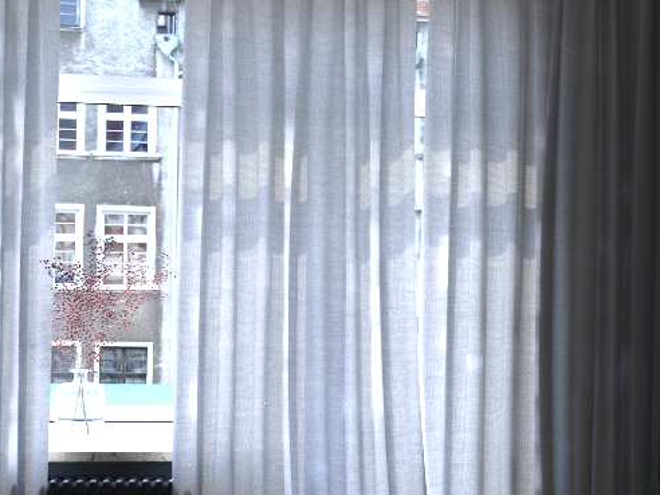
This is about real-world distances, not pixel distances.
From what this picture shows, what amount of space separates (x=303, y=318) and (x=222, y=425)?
1.61 feet

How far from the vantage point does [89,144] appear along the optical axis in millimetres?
4785

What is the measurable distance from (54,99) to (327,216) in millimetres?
1058

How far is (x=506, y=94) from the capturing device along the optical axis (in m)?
4.45

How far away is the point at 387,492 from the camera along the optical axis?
14.4 feet

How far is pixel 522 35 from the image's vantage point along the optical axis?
4445 millimetres

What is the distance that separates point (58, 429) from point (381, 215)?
1439mm

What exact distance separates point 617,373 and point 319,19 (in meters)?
1.73

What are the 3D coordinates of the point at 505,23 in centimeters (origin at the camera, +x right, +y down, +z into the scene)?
(66, -85, 446)

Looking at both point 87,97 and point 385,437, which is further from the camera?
point 87,97

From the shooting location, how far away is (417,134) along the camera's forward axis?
4828 millimetres

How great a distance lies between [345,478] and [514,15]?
1.84 m

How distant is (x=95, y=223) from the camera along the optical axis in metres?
4.78

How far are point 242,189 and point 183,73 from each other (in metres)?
0.48

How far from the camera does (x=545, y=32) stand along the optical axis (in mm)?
4467

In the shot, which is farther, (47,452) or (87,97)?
(87,97)

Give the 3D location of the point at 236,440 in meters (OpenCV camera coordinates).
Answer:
(-0.33, 0.70, 4.35)

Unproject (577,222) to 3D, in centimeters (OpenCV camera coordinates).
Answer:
(94, -10, 444)

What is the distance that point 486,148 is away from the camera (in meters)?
4.41

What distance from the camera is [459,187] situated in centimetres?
439
